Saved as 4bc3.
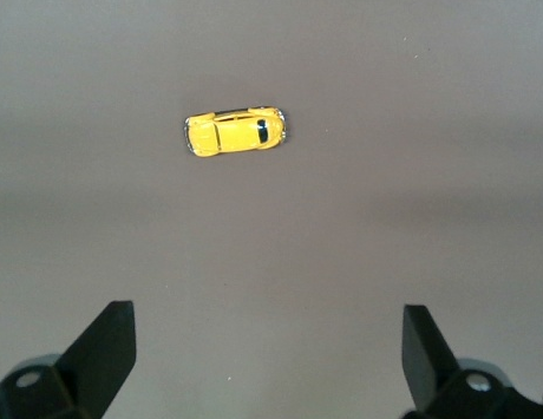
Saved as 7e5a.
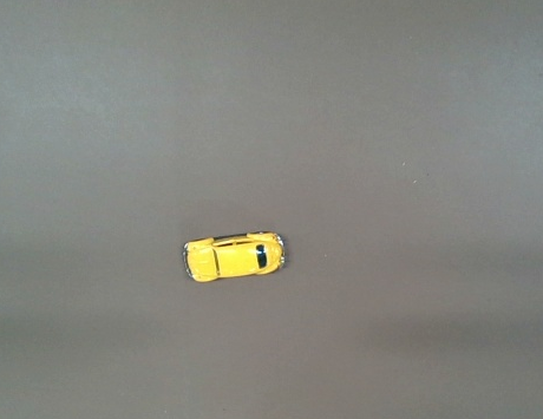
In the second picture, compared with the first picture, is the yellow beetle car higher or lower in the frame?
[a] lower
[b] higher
[a]
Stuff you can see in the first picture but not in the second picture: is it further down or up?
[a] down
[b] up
[a]
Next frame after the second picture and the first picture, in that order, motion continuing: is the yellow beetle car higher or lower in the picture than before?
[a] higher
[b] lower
[a]
